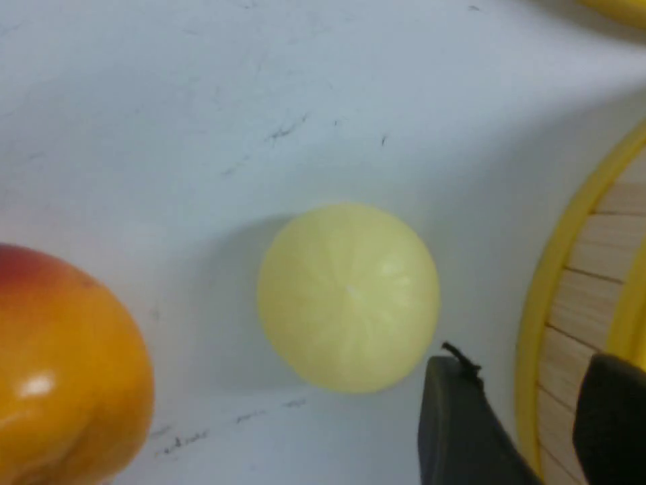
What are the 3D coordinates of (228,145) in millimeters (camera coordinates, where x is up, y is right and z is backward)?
(32, -31, -200)

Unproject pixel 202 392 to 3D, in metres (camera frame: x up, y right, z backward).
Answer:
(-0.050, -0.040, -0.202)

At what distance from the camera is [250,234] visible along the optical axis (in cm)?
20.1

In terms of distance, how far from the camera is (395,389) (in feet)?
0.672

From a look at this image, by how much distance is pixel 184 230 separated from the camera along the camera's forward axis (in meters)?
0.200

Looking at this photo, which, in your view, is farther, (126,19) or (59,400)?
(126,19)

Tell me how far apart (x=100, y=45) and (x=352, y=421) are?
15.0 cm

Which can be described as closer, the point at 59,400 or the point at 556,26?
the point at 59,400

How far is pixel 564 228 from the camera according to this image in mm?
196

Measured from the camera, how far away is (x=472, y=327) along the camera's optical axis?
0.205 metres

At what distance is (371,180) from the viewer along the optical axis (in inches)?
7.97

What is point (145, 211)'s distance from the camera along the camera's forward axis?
0.199 m

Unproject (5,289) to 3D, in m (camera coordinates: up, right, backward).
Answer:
(-0.011, -0.075, -0.139)

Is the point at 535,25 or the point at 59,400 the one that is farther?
the point at 535,25

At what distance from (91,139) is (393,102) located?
0.100m

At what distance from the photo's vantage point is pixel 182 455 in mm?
202

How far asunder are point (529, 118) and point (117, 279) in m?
0.146

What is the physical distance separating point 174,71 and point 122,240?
5.9 centimetres

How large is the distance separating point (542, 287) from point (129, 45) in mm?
153

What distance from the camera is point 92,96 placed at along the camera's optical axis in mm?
197

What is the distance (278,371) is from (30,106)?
120 millimetres
